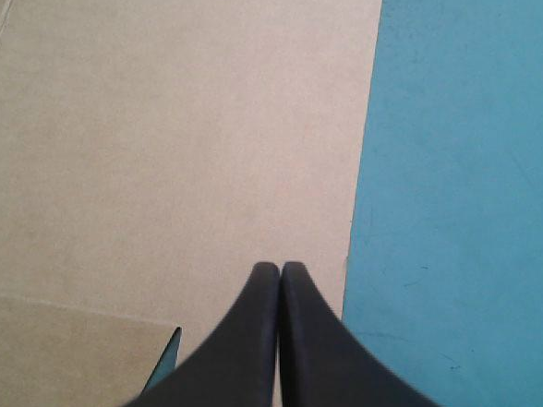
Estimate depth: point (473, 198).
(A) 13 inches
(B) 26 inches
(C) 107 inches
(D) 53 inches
(A) 13 inches
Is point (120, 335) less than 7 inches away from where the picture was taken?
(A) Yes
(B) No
(B) No
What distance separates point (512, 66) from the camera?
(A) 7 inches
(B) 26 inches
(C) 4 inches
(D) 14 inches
(D) 14 inches
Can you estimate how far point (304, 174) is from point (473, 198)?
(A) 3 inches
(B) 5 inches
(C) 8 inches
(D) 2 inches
(B) 5 inches
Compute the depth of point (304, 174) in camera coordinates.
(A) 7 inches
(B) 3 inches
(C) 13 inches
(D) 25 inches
(C) 13 inches
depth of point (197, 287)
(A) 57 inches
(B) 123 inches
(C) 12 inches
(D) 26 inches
(C) 12 inches
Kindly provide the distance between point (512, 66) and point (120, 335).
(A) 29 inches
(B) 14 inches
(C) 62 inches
(B) 14 inches
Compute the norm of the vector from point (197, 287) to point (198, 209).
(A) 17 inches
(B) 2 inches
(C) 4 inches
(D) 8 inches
(B) 2 inches
